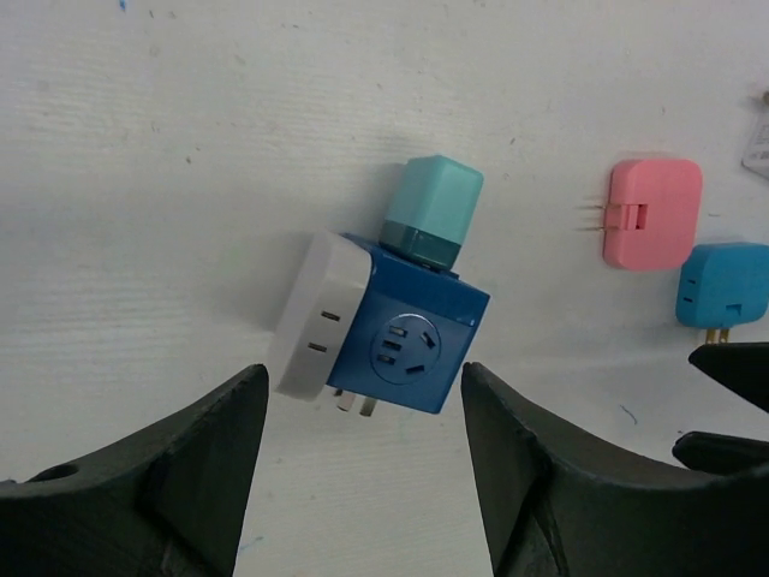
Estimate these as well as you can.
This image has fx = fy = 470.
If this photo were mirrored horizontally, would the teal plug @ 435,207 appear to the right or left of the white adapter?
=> left
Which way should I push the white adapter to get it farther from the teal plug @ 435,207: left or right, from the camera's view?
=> left
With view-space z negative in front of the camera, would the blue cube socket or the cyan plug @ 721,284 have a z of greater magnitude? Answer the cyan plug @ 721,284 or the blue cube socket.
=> the cyan plug
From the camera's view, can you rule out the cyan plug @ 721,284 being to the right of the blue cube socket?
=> no
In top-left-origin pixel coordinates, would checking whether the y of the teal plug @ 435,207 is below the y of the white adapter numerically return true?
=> yes
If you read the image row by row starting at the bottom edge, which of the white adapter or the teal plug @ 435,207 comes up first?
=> the white adapter
